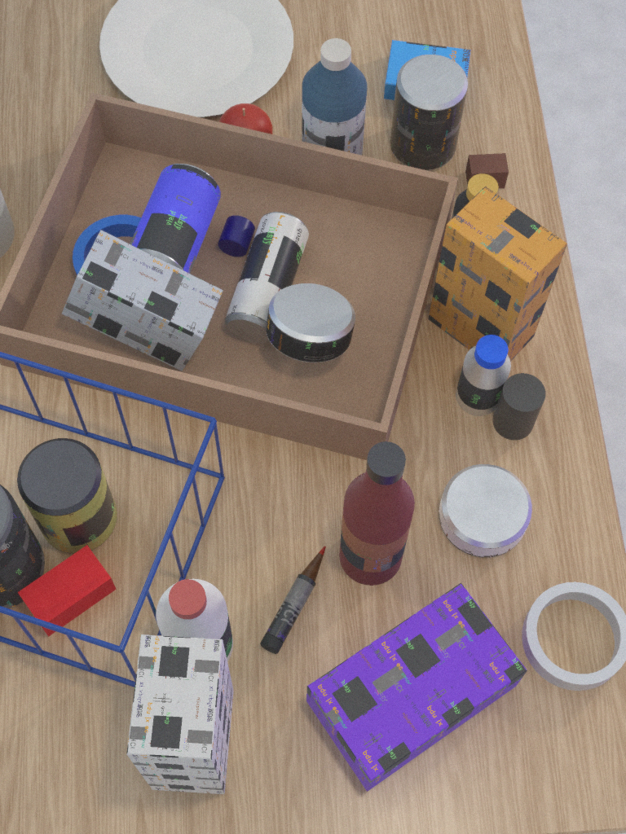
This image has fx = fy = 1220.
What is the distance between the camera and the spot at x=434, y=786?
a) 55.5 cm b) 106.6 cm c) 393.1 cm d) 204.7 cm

b

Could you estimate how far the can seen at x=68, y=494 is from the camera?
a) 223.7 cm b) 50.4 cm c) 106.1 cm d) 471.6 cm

c

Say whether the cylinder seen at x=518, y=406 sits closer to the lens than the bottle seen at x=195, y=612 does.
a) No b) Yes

a

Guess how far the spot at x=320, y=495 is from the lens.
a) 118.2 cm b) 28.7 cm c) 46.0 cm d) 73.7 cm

a

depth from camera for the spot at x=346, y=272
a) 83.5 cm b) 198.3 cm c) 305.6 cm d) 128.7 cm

d

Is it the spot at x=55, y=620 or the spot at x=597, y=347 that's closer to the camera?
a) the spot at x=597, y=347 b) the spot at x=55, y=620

b

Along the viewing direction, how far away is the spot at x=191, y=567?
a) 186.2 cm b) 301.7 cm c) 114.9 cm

c

